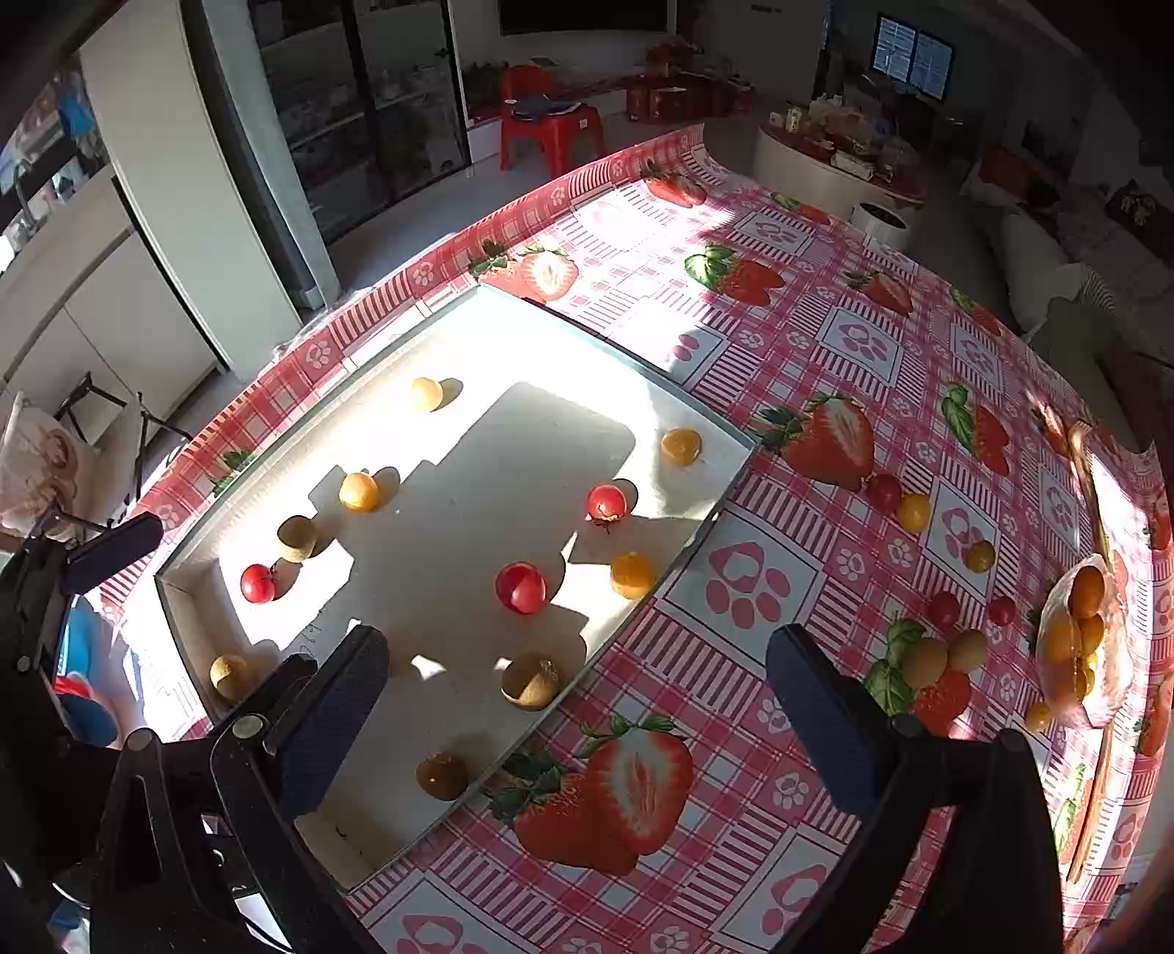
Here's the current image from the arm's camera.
Prompt: Which is farther out, the red cherry tomato @ (519,584) or the white tray @ (556,412)?
Response: The white tray, it's more distant.

Prompt: Planning a pinch grasp on the red cherry tomato @ (519,584): how wide is it?
Response: It's about 2.3 centimeters across.

Prompt: What's the camera depth reading for the dark fruit @ (882,492)?
Response: Roughly 22.1 centimeters from the viewpoint.

